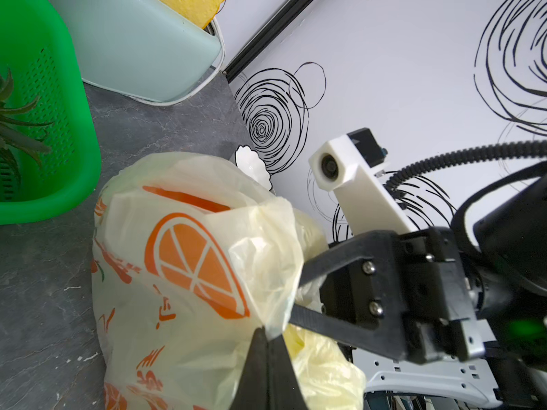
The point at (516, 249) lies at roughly 0.147 m from the camera.
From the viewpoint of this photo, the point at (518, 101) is 0.497 m away.
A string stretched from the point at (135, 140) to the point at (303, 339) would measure 0.406 m.
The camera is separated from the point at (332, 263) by 0.125 m.
